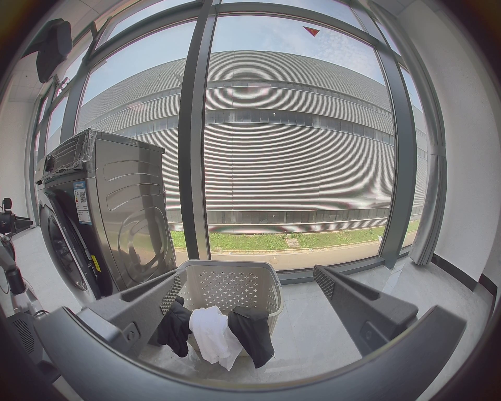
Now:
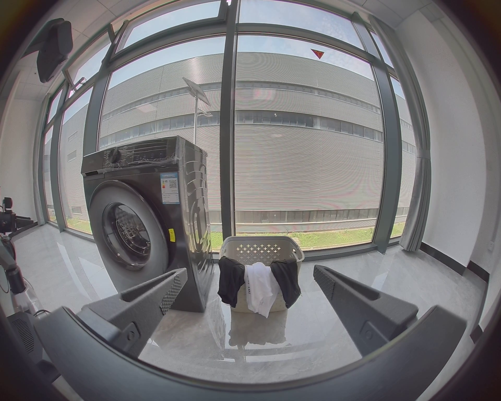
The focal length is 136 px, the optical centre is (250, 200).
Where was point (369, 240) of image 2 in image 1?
[376, 252]
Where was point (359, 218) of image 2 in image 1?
[364, 227]
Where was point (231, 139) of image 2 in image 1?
[193, 132]
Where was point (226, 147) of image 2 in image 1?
[185, 142]
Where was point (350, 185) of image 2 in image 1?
[353, 187]
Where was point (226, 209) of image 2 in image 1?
[188, 223]
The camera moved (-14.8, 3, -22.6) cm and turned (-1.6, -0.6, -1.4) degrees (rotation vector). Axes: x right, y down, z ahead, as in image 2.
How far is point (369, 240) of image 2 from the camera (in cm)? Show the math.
In image 1: (376, 252)
Lens distortion: too large to triangulate
Depth by eye ≈ 109.5 cm
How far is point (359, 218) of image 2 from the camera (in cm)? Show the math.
In image 1: (364, 227)
Lens distortion: too large to triangulate
Depth by eye ≈ 104.0 cm
